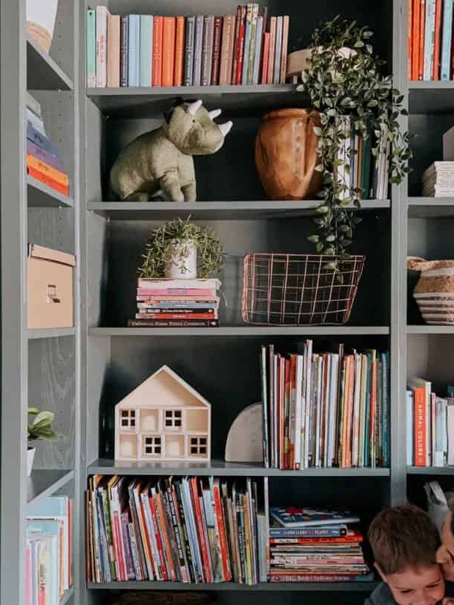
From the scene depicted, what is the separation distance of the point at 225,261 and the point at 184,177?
0.30 m

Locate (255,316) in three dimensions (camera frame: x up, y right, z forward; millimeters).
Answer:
(-41, 81, 2835)

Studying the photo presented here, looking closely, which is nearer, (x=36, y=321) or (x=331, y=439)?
(x=36, y=321)

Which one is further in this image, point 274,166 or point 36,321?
point 274,166

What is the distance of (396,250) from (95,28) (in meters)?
0.98

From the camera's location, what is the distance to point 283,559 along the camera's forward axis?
2587mm

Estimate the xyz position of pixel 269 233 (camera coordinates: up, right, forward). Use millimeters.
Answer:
(200, 124, 2917)

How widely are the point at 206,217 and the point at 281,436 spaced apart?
2.20ft

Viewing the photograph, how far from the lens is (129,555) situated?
2579 millimetres

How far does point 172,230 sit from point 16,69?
0.81 meters

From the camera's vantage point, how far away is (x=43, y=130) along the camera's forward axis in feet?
7.99

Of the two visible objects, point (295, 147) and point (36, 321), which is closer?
point (36, 321)

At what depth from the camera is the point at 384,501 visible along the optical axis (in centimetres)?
262

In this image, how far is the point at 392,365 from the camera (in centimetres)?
257

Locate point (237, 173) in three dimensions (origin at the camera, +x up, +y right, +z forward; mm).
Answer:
(374, 31, 2937)

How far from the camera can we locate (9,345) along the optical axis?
6.49 ft

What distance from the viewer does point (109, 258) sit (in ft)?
9.66

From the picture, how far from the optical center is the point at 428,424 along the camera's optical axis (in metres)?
2.59

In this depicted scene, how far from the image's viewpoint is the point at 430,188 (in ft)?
8.75

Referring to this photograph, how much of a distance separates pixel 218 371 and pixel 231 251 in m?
0.35

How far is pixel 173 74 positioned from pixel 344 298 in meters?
0.76
